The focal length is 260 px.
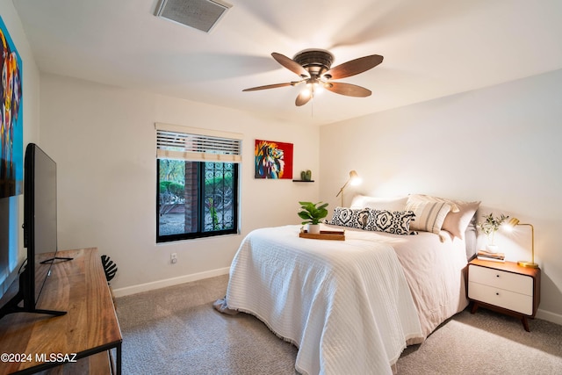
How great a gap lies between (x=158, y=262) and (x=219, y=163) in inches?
58.6

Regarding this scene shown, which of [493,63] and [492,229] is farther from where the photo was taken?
[492,229]

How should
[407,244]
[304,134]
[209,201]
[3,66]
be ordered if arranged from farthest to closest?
[304,134]
[209,201]
[407,244]
[3,66]

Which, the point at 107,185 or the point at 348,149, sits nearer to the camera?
the point at 107,185

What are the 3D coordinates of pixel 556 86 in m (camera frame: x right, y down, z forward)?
(2.50, -0.92, 2.37)

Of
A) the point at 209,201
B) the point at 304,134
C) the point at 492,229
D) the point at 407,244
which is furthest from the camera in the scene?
the point at 304,134

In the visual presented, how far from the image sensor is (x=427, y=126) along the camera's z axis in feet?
10.6

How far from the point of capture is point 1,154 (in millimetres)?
1262

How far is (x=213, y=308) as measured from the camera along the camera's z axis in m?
2.58

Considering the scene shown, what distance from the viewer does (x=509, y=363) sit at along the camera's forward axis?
1.83 metres

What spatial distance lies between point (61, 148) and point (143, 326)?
188 cm

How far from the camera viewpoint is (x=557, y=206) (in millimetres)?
2365

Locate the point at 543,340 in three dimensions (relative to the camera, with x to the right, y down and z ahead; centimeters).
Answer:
(211, 123, 210)

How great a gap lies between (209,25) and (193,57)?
514 millimetres

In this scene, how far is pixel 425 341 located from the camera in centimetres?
207

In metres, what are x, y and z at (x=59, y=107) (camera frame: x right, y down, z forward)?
(-2.16, -0.78, 2.54)

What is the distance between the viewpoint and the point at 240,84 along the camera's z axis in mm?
2715

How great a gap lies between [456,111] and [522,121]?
606 mm

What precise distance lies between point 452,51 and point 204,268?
347cm

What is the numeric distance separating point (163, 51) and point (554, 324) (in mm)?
4084

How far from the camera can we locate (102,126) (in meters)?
2.77

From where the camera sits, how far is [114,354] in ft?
6.17

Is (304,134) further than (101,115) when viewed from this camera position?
Yes
